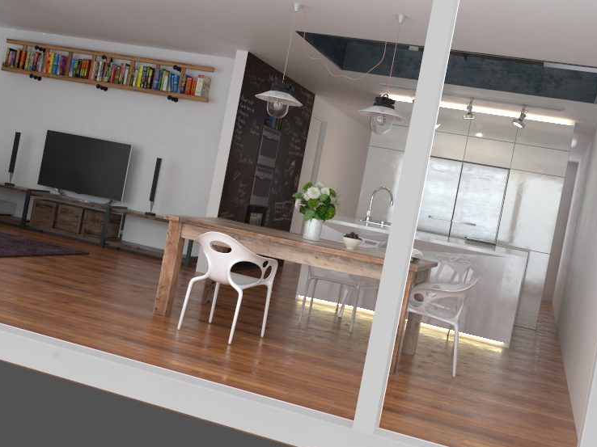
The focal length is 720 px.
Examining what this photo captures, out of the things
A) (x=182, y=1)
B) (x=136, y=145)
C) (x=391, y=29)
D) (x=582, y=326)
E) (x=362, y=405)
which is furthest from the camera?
(x=136, y=145)

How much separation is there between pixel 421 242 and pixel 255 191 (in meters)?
2.68

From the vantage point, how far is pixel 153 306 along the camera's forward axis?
18.4 feet

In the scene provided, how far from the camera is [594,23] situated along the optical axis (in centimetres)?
455

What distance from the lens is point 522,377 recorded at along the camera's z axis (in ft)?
17.7

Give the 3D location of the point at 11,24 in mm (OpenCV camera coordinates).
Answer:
(-3650, -2538, 9279)

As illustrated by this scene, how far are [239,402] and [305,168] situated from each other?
305 inches

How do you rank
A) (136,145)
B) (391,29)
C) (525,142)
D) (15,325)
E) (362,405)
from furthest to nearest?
(136,145) > (525,142) > (391,29) > (15,325) > (362,405)

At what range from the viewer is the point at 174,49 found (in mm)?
8764

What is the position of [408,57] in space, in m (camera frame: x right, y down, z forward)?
(1.18, -1.79, 7.64)

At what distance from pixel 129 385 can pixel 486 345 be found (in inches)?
162

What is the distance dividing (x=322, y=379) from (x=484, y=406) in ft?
3.31

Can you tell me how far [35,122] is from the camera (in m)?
9.47

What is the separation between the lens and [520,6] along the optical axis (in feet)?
14.8

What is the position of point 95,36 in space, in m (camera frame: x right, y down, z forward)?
(-2.50, -2.31, 8.94)

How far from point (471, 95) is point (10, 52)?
5.89 meters

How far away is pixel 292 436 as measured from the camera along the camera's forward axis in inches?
122

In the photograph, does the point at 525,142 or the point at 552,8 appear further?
the point at 525,142

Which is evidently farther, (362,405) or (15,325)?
(15,325)

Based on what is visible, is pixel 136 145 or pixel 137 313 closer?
pixel 137 313

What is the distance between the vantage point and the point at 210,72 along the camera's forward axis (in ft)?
28.4

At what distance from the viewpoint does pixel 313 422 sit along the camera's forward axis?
3.07 metres

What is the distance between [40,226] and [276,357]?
5362mm
